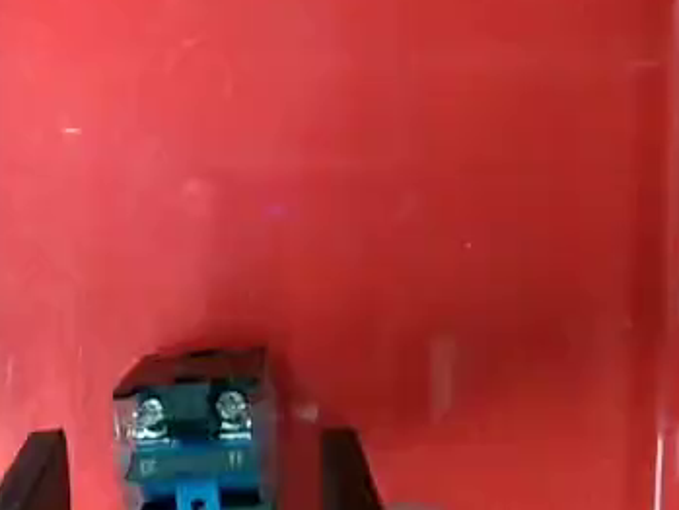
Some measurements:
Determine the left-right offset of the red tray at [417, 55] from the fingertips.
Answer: 49 mm to the right
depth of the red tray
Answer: 173 mm
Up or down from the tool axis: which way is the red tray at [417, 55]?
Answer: up
